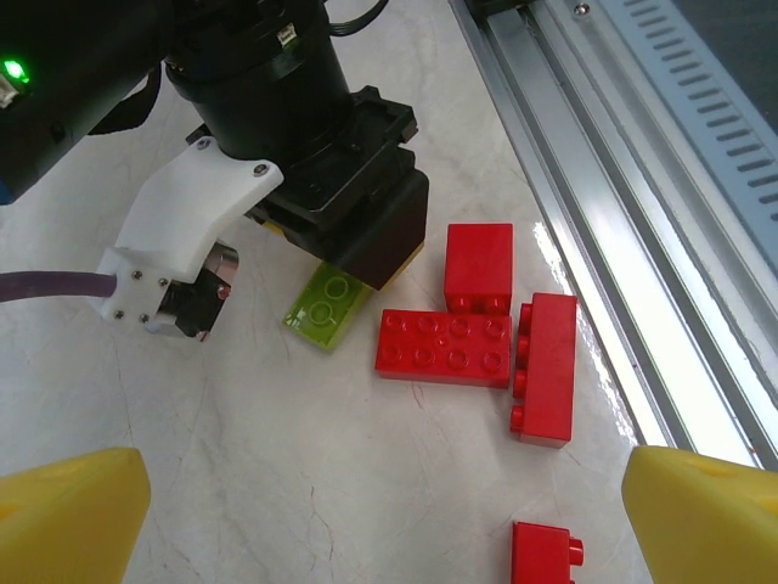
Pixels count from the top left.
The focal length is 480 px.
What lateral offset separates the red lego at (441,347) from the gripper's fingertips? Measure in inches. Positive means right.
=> +1
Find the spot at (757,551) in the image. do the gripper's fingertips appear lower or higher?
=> higher
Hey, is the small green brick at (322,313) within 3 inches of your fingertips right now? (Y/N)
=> N
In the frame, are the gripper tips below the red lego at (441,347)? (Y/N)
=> Y
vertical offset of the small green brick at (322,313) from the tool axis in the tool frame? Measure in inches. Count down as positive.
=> +2
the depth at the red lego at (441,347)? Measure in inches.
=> 9
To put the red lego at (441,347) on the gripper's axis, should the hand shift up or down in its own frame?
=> down
